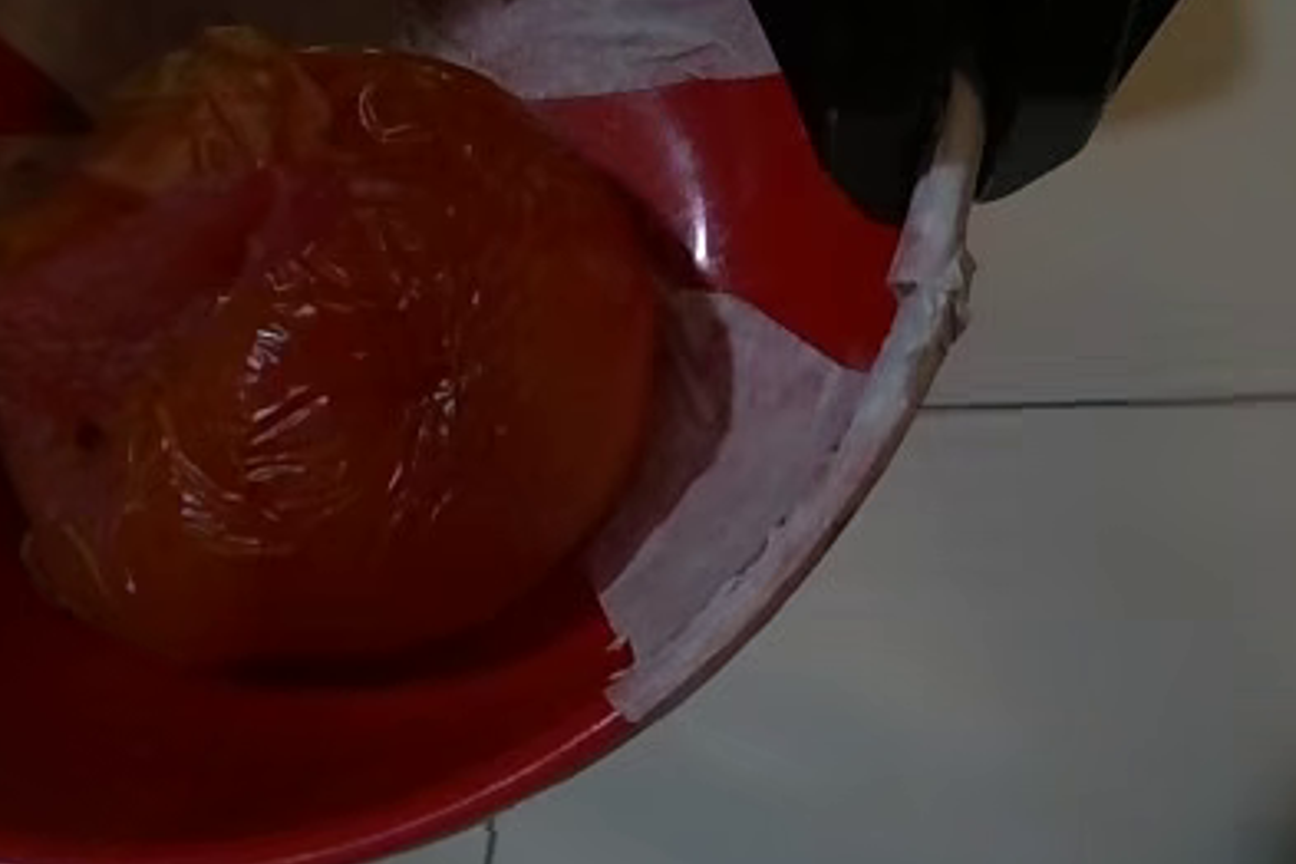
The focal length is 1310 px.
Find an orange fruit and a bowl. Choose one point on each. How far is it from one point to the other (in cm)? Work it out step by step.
Orange fruit: at (318, 394), depth ≈ 12.0 cm
Bowl: at (189, 654), depth ≈ 12.6 cm
Difference across the image ≈ 2.9 cm
Depth difference = 12.6 − 12.0 = 0.6 cm
Total distance = √(difference across the image² + depth difference²) = √(2.9² + 0.6²) = 3.0 cm
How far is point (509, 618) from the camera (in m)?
0.13
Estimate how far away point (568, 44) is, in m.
0.16
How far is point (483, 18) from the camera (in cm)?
16.0
